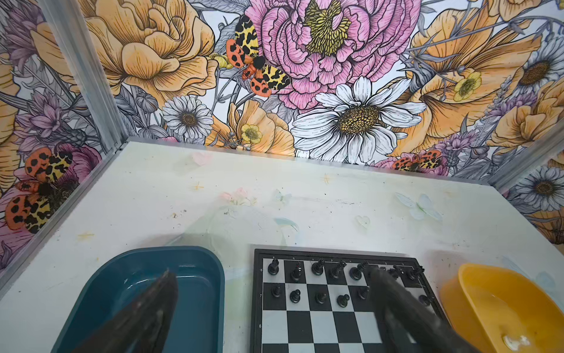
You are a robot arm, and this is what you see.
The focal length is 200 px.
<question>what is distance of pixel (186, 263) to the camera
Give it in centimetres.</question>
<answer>It's 30.4 centimetres away.</answer>
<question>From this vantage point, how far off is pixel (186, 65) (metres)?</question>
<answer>0.444 metres or so.</answer>
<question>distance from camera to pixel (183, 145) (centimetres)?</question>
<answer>Pixel (183, 145) sits about 56.5 centimetres away.</answer>
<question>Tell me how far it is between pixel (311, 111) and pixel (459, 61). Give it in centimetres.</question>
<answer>The distance is about 33.8 centimetres.</answer>
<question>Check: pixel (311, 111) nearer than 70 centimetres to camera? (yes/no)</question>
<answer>yes</answer>
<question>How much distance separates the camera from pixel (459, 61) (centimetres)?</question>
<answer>About 44.2 centimetres.</answer>
